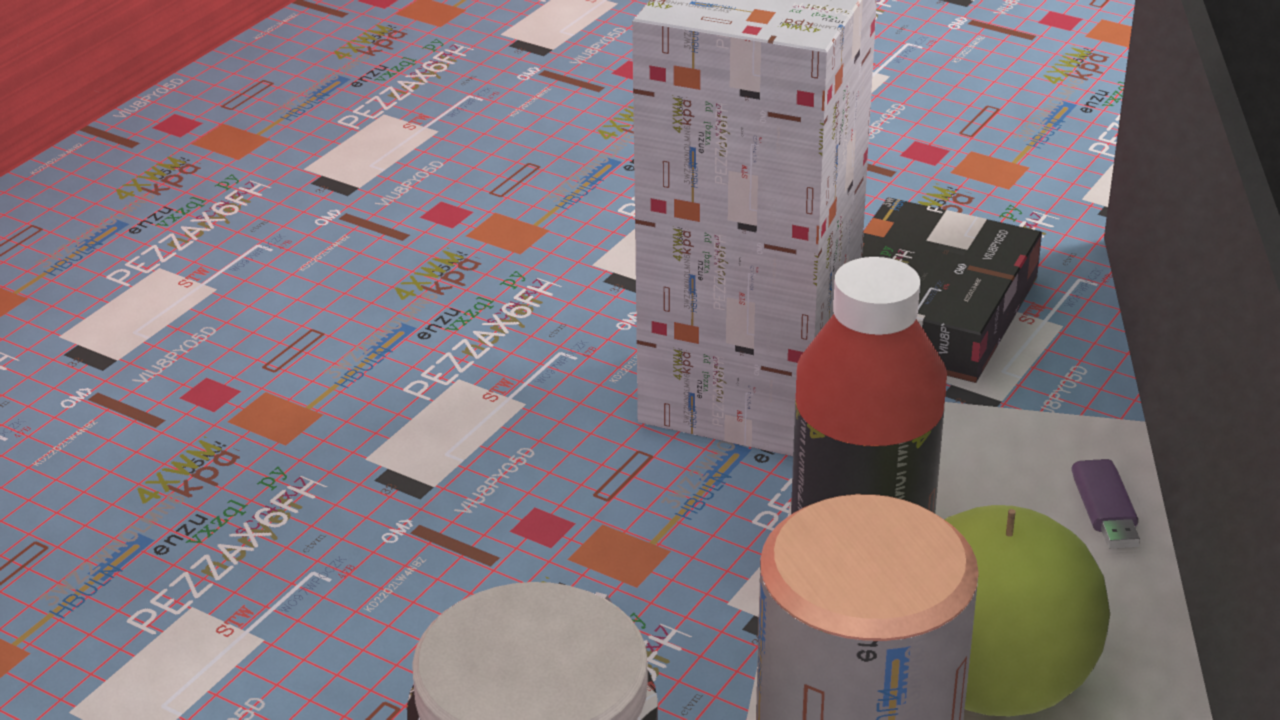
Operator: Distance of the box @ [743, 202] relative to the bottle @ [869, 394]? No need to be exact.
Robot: 11cm
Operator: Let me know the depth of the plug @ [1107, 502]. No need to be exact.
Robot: 86cm
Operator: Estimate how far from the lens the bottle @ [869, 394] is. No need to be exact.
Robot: 77cm
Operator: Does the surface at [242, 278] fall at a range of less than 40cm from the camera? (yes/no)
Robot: no
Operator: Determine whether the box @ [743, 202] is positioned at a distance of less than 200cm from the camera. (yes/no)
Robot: yes
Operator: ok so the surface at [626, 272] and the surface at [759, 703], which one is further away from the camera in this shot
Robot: the surface at [626, 272]
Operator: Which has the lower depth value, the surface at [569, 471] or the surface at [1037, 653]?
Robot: the surface at [1037, 653]
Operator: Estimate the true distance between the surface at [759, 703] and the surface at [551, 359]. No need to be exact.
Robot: 30cm
